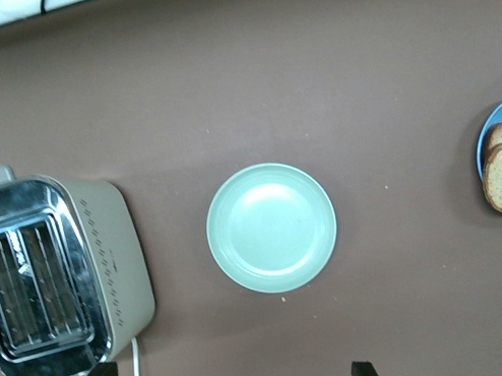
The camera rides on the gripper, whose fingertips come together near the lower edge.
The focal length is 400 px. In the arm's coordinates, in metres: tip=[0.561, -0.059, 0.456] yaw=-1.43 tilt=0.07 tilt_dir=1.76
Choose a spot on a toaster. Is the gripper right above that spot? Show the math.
Toaster: pixel (49, 247)
Where the gripper would land: (276, 233)
Gap right in the picture ≈ -0.279 m
Gap up in the picture ≈ 0.004 m
Picture right, in the arm's axes = (cos(yaw), sin(yaw)) = (cos(-1.43), sin(-1.43)) = (0.140, -0.990)
Picture up, in the arm's axes = (-sin(yaw), cos(yaw)) = (0.990, 0.140)
Move = gap right · picture right + gap up · picture up = -0.279 · (0.140, -0.990) + 0.004 · (0.990, 0.140) = (-0.035, 0.277) m
New position = tip + move = (0.561, -0.059) + (-0.035, 0.277) = (0.526, 0.218) m
Distance to move = √((-0.035)² + 0.277²) = 0.279 m
Lined up (within 0.02 m)? 0.279 ≥ 0.02, so no
